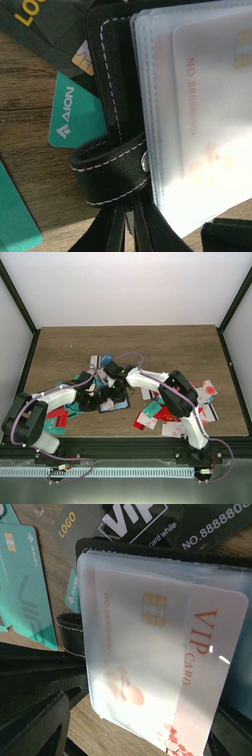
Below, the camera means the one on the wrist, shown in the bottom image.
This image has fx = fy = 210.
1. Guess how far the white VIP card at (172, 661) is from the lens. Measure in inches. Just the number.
2.9
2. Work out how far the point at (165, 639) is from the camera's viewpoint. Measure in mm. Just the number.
73
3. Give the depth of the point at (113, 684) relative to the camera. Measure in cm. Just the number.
10.2
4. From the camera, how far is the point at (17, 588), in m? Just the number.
0.149
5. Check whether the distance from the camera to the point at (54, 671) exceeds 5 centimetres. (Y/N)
Y
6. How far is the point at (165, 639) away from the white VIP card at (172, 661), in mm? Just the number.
9
